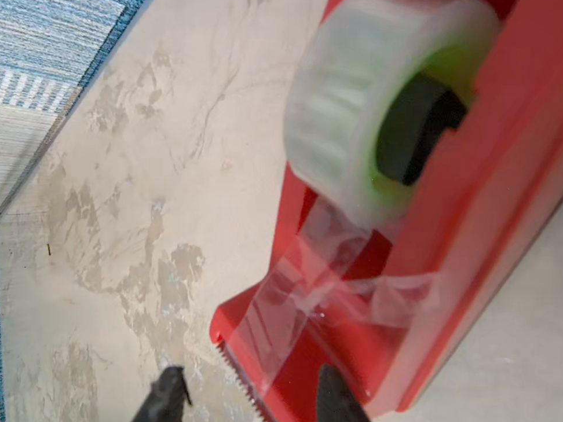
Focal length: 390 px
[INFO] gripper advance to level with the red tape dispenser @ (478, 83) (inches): 0.4
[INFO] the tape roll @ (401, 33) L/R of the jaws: right
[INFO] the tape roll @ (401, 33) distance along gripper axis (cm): 1.4
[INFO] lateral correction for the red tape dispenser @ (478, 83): right
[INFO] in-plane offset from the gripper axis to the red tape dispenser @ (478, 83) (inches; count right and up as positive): (1.7, 2.7)
